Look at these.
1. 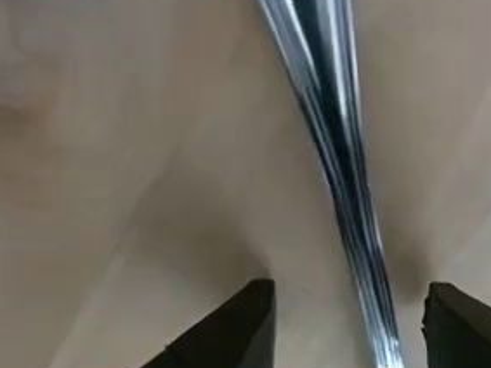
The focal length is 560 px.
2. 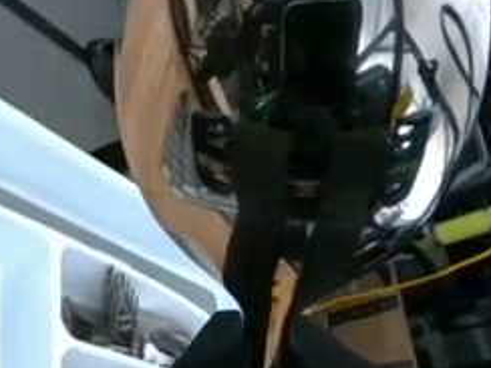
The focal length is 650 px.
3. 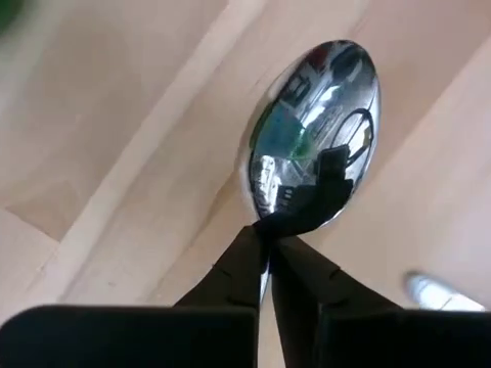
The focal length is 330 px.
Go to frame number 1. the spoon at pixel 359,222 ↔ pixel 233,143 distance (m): 0.03
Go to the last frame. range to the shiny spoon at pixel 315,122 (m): 0.09
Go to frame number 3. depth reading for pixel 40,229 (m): 0.14
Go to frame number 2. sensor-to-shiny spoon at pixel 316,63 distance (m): 0.08
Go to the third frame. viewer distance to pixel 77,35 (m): 0.13
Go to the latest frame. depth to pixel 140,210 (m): 0.14
